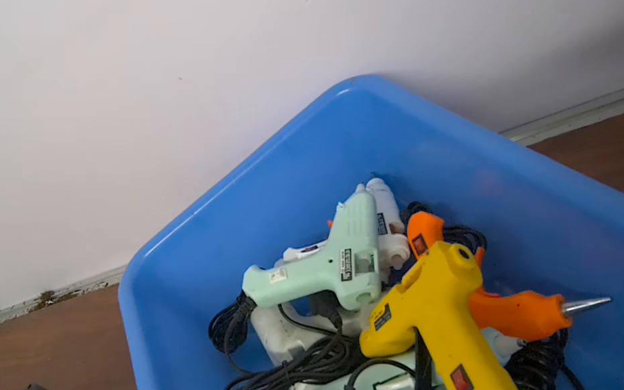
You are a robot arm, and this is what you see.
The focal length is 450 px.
| deeper of the point at [60, 343] and the point at [299, 7] | the point at [60, 343] |
| depth reading for the point at [410, 312] | 30.2 centimeters |
| the point at [520, 369] observed depth | 31.6 centimeters |
| the point at [283, 186] camera range | 44.8 centimeters |
| line length the point at [573, 275] to the point at [60, 343] | 65.1 centimeters |
